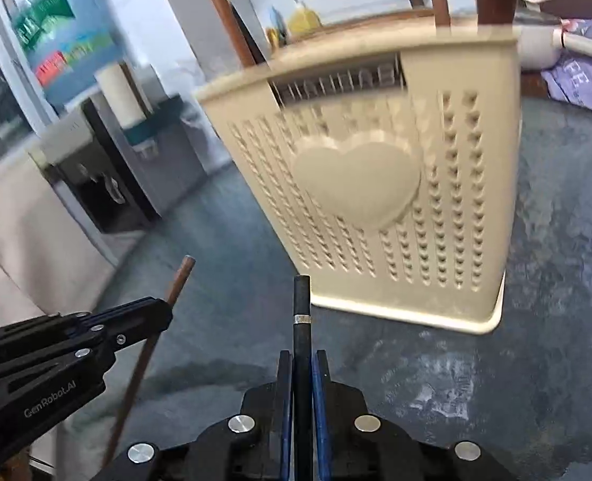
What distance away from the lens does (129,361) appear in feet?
0.807

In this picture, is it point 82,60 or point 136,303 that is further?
point 82,60

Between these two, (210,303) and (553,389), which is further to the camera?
(210,303)

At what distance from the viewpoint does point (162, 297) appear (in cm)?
30.0

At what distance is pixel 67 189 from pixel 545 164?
3.830 ft

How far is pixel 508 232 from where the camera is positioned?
0.116 metres

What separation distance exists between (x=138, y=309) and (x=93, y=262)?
102.8cm

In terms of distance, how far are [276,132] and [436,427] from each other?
157 millimetres

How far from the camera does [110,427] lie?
0.639ft

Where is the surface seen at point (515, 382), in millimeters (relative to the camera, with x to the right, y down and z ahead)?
(114, 70, 129)

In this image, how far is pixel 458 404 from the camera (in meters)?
0.134

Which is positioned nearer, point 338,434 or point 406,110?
point 338,434

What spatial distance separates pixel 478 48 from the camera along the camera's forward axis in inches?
2.89

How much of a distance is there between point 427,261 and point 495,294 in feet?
0.137

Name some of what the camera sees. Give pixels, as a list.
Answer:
- black chopstick (302, 315)

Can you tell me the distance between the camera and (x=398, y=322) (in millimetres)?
187

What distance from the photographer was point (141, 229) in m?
0.872

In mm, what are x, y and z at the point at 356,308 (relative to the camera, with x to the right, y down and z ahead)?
(38, 43, 202)
